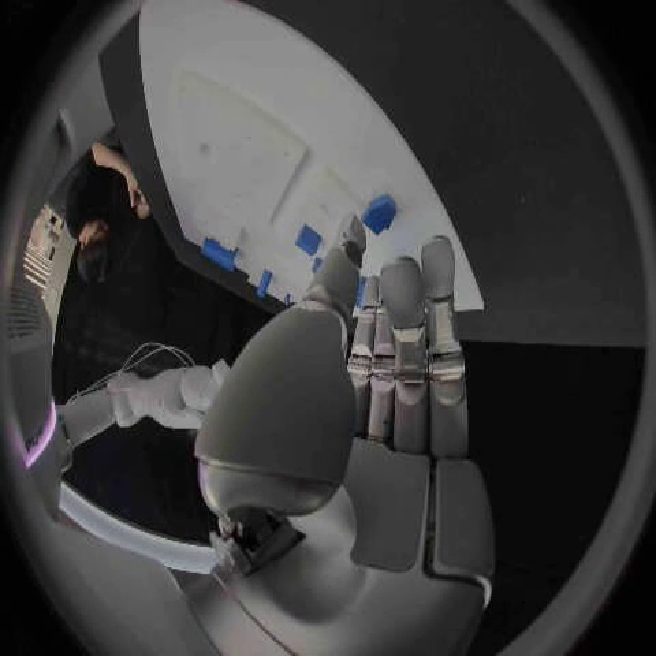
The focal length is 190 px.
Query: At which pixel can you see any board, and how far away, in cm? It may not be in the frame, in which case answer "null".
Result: [388, 138], 9.1 centimeters
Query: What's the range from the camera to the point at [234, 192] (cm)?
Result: 16.0 centimeters
